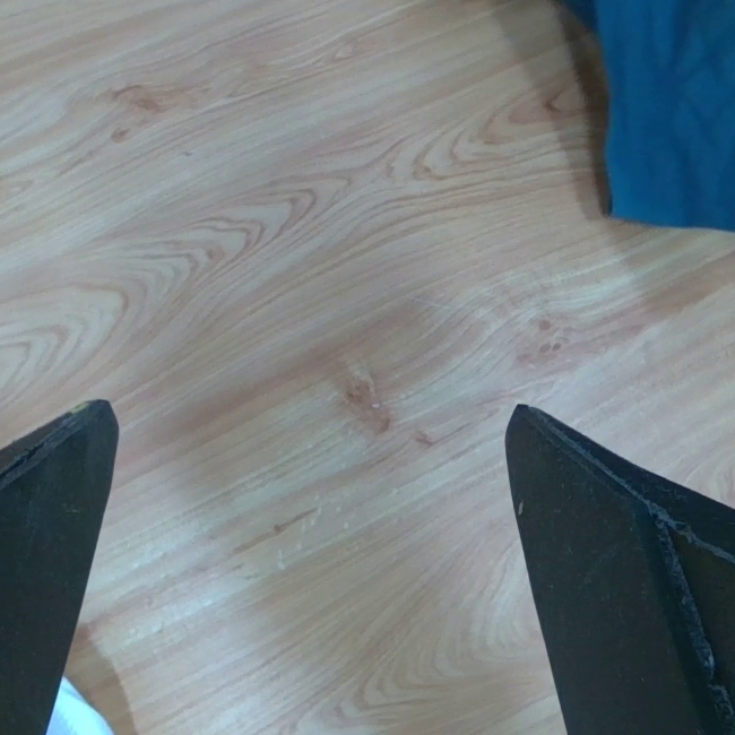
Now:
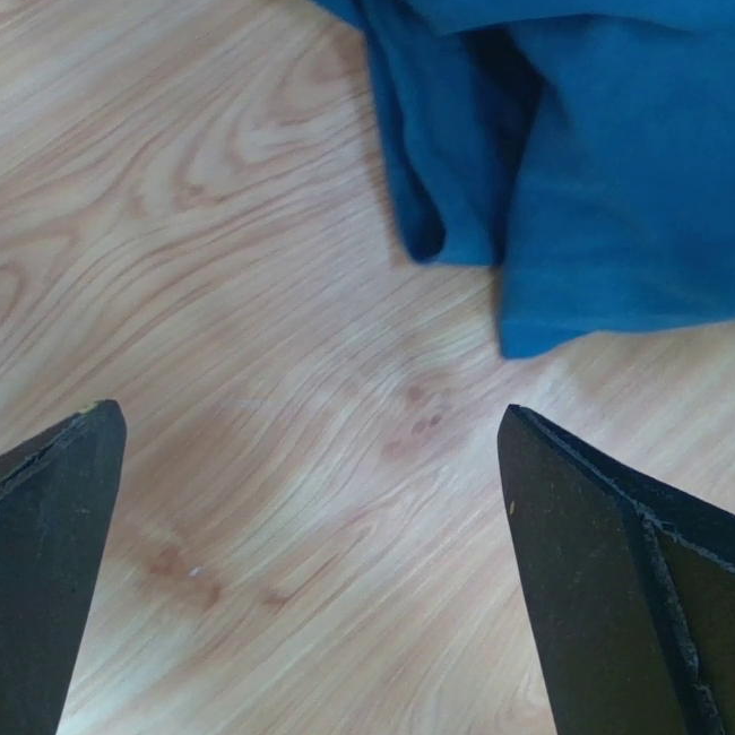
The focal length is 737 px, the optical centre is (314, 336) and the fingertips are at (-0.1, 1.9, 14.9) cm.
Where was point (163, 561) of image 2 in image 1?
[357, 392]
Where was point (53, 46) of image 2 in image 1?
[363, 78]
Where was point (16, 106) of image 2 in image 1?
[335, 106]
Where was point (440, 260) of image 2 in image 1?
[582, 242]
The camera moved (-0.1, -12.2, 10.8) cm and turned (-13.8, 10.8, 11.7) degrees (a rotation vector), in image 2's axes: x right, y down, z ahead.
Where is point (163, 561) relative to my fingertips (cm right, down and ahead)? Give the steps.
Same point in image 1: (357, 392)
Lens distortion: small
Without the rotation = (357, 392) rotated by (13.8, -10.8, -11.7) degrees = (210, 218)
Parallax in y = 218 - 561 = -343 px
Pixels from centre = 218 - 336 = -118 px
Depth = (focal length * move down - pixels from centre * move ahead) / parallax = (737 * (-12.2) - (-118) * 10.8) / (-343) = (-8991.4 - (-1274.4)) / (-343) = -7717 / (-343) = 22.5 cm
Right of the camera = (x - centre x) * depth / focal length = (163 - 314) * 22.5 / 737 = -4.6 cm
Down from the camera = (y - centre y) * depth / focal length = (561 - 336) * 22.5 / 737 = 6.9 cm
Offset = (right, down, depth) - fingertips = (-4.6, 6.9, 22.5) - (-0.1, 1.9, 14.9) = (-4.5, 5.0, 7.6) cm
If I closed now, would that point be between the fingertips? no
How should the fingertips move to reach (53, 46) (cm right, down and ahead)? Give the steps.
Same point in image 1: (363, 78)
Lens distortion: small
Without the rotation = (363, 78) rotated by (13.8, -10.8, -11.7) degrees = (140, -139)
Parallax in y = -139 - 46 = -185 px
Pixels from centre = -139 - 336 = -475 px
Depth = (focal length * move down - pixels from centre * move ahead) / parallax = (737 * (-12.2) - (-475) * 10.8) / (-185) = (-8991.4 - (-5130)) / (-185) = -3861.4 / (-185) = 20.9 cm
Right of the camera = (x - centre x) * depth / focal length = (53 - 314) * 20.9 / 737 = -7.4 cm
Down from the camera = (y - centre y) * depth / focal length = (46 - 336) * 20.9 / 737 = -8.2 cm
Offset = (right, down, depth) - fingertips = (-7.4, -8.2, 20.9) - (-0.1, 1.9, 14.9) = (-7.3, -10.1, 6.0) cm
If I closed now, would that point be between the fingertips? no
